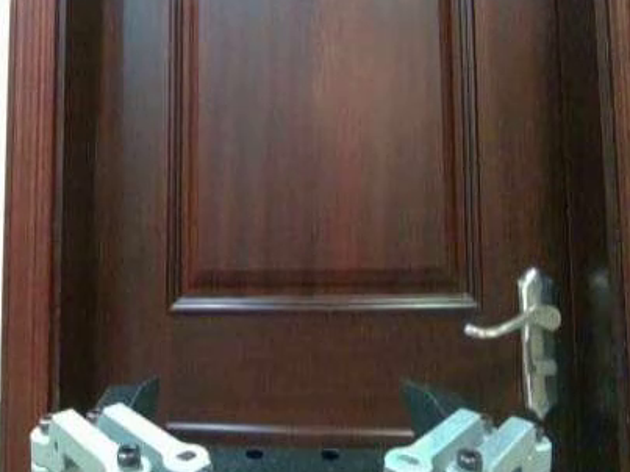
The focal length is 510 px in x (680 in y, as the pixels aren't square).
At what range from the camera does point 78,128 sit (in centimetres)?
69.9

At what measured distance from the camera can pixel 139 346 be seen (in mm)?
741

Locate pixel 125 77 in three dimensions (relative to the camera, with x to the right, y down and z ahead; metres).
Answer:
(-0.295, -0.186, 0.761)

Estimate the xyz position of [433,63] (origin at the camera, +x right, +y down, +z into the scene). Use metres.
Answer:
(0.171, -0.188, 0.757)

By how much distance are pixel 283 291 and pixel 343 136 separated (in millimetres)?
192

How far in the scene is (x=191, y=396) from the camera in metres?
0.738

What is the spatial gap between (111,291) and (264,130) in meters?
0.297

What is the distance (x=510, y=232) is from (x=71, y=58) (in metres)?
0.645

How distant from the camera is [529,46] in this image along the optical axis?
2.471ft

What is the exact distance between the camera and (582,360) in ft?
2.336

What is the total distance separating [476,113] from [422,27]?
12.1 centimetres

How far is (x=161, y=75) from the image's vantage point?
763mm

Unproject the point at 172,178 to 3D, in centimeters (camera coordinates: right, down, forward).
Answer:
(-21.7, -6.6, 75.5)

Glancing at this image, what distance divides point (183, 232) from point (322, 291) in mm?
218

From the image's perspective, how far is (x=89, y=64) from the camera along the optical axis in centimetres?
72.8

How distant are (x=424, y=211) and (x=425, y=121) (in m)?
0.099

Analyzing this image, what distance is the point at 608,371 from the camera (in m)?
0.658

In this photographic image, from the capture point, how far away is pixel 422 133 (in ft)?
2.469
